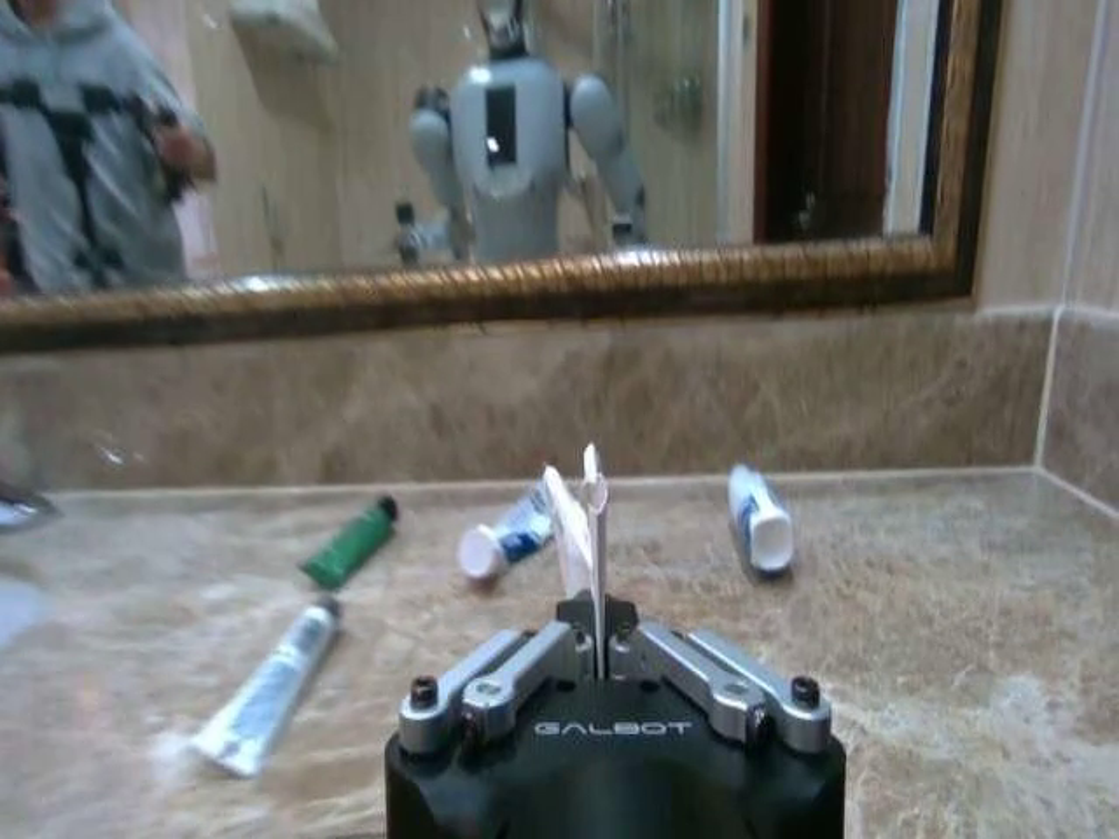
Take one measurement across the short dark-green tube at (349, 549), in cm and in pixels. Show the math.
True size ≈ 9.6 cm
Edge pixels: (315, 580), (397, 507)
Apparent size = sqrt((397 - 315)^2 + (580 - 507)^2) = 110 px
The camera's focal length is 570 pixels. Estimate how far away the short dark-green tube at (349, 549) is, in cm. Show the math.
Distance from the camera = focal length * true size / apparent size = 570 * 9.6 / 110 = 49.7 cm
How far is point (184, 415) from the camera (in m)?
0.648
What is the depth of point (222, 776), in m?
0.306
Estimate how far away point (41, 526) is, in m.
0.608
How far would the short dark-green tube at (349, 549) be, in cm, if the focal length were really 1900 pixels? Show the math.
Distance from the camera = focal length * true size / apparent size = 1900 * 9.6 / 110 = 165.8 cm
